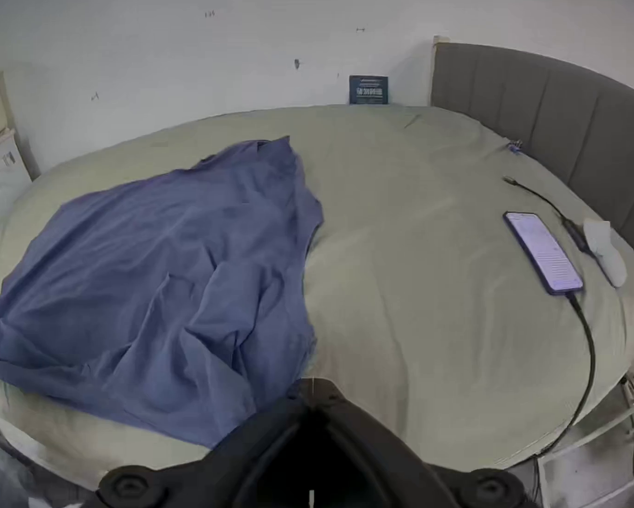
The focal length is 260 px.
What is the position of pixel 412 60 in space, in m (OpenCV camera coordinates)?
(0.423, -0.867, 0.919)

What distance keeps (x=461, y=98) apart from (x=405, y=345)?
0.925m

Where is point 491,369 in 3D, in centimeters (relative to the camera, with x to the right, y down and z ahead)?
(16.2, 10.4, 19.2)

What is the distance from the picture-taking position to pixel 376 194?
39.2cm

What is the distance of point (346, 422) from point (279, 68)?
1.202 metres

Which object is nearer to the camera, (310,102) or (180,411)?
(180,411)

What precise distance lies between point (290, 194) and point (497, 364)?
0.341 meters

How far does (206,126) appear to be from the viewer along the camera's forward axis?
83.4 cm

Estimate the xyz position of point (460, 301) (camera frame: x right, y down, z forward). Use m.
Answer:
(0.152, 0.049, 0.249)

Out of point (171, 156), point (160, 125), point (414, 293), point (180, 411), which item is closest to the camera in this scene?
point (180, 411)

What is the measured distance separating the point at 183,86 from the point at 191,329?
1151 mm

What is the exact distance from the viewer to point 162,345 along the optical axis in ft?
0.709

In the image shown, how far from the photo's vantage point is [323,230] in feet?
1.099

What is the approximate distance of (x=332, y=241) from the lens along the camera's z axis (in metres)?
0.321

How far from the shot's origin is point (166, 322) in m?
0.237

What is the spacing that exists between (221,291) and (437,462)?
0.808ft

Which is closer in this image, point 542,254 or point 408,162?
point 542,254

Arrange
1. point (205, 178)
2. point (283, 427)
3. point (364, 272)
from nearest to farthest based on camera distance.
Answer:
point (283, 427) < point (364, 272) < point (205, 178)

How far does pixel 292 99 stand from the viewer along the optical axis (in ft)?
3.348

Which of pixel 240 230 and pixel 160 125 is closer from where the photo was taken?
pixel 240 230

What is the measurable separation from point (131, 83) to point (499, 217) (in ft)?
4.632

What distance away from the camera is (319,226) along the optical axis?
341mm

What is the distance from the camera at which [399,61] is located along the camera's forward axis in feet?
3.045
